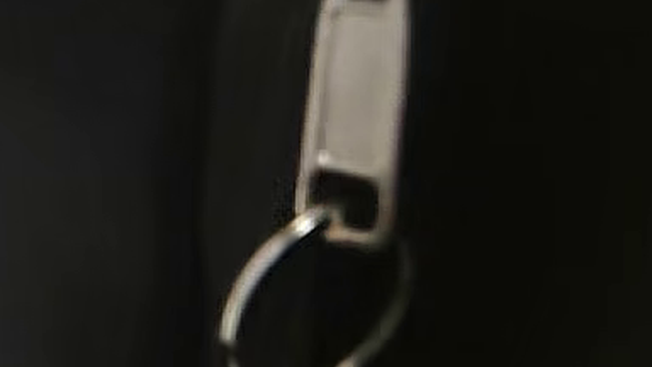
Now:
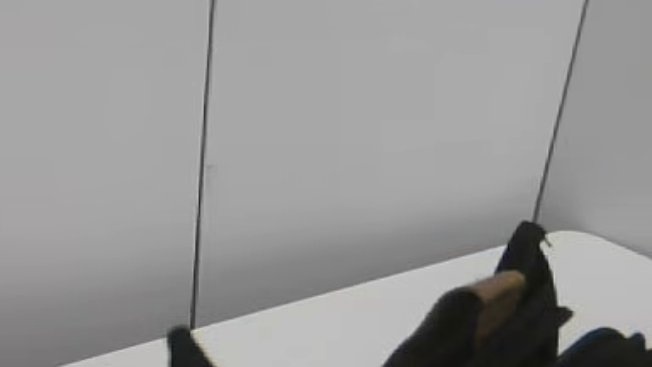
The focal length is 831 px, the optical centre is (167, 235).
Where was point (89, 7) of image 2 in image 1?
out of view
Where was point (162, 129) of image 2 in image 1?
out of view
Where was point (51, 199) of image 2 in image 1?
out of view
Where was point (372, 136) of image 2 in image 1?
out of view
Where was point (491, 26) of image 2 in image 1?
out of view
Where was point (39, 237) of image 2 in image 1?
out of view
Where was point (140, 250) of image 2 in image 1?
out of view
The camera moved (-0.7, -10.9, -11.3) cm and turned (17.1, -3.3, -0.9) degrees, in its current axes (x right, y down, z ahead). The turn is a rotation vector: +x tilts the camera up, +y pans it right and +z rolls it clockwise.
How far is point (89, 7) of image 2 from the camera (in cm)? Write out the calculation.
Same point in image 1: out of view, so can't triangulate
Depth by eye ≈ 56.4 cm
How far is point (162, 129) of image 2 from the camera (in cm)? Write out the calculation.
Same point in image 1: out of view, so can't triangulate
Depth by eye ≈ 63.1 cm
